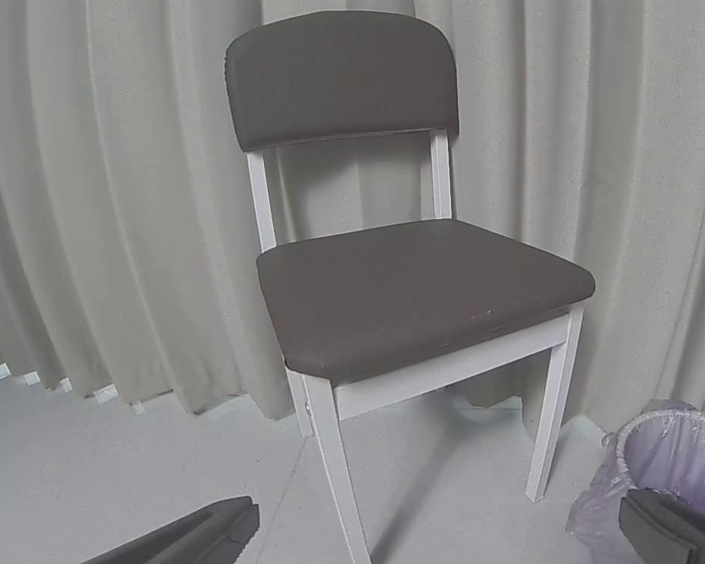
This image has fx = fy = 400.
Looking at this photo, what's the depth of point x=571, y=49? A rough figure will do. Roughly 46 cm
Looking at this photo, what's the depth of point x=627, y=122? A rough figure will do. Roughly 51 cm
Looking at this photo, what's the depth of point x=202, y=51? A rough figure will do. Roughly 59 cm
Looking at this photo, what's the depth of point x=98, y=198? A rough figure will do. Roughly 73 cm
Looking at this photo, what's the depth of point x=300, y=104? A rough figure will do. Roughly 59 cm
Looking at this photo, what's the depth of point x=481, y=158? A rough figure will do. Roughly 63 cm
